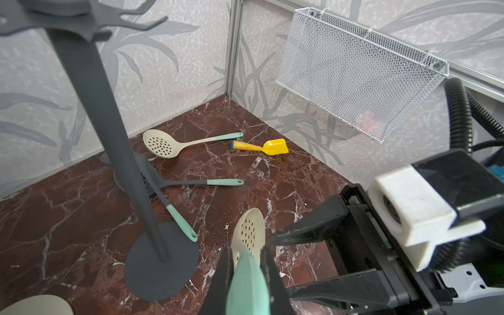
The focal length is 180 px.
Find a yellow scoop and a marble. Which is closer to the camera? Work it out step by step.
Yellow scoop: at (275, 147), depth ~ 62.6 cm
Marble: at (71, 225), depth ~ 37.4 cm
Compare the depths: 37.4 < 62.6
Closer to the camera: marble
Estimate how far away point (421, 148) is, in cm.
50.8
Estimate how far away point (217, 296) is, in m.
0.062
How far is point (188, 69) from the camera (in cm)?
62.5
